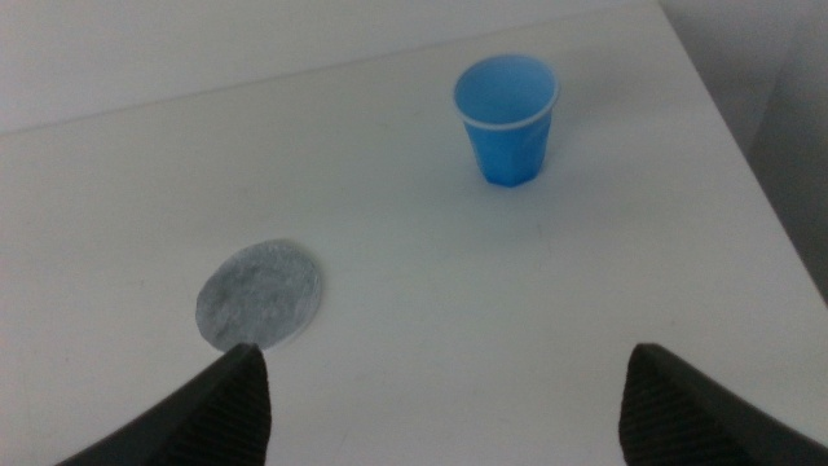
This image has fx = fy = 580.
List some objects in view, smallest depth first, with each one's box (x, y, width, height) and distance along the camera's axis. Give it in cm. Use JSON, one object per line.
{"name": "blue cup", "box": [454, 54, 106, 132], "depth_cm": 41.0}
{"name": "gray round coaster", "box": [195, 239, 126, 113], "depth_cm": 41.5}

